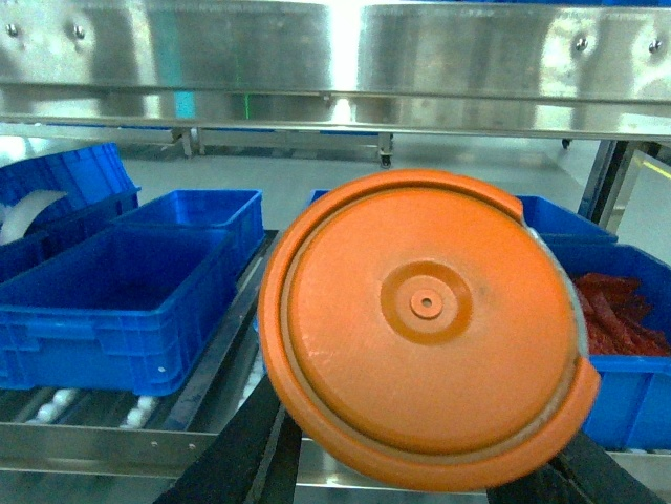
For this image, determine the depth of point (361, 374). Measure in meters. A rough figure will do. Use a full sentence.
Point (361, 374) is at a depth of 0.06 meters.
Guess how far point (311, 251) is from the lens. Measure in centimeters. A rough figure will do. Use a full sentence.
The estimated depth of point (311, 251) from the camera is 7 centimeters.
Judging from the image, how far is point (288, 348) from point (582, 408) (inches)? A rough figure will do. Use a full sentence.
Taking depth into account, point (288, 348) and point (582, 408) are 2 inches apart.
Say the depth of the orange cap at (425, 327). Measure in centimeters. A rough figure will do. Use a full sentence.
In camera coordinates, the orange cap at (425, 327) has a depth of 7 centimeters.
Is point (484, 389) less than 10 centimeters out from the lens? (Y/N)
Y
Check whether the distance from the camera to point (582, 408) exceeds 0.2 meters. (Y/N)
N
